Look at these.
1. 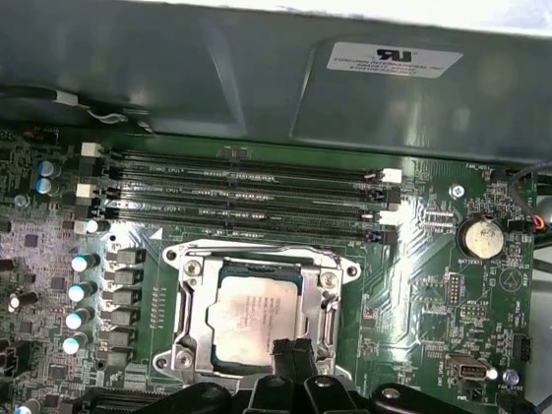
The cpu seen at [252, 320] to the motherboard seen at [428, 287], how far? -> 9.4 cm
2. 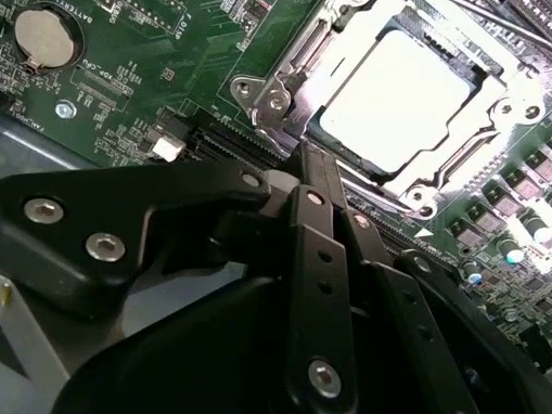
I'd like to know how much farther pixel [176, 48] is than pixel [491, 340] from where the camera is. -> 5.2 cm
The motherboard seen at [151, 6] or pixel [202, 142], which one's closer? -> The motherboard seen at [151, 6]
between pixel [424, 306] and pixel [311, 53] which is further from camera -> Pixel [311, 53]
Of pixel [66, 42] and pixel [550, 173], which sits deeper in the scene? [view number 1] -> Pixel [550, 173]
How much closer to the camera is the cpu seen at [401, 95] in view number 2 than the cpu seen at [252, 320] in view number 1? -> 4.5 cm
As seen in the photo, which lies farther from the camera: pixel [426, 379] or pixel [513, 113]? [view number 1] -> Pixel [426, 379]
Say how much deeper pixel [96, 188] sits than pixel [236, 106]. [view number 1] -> 3.7 cm
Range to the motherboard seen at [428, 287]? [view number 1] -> 20.7 cm
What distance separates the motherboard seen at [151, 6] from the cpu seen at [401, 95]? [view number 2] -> 9.3 cm
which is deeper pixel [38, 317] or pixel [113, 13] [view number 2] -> Pixel [113, 13]
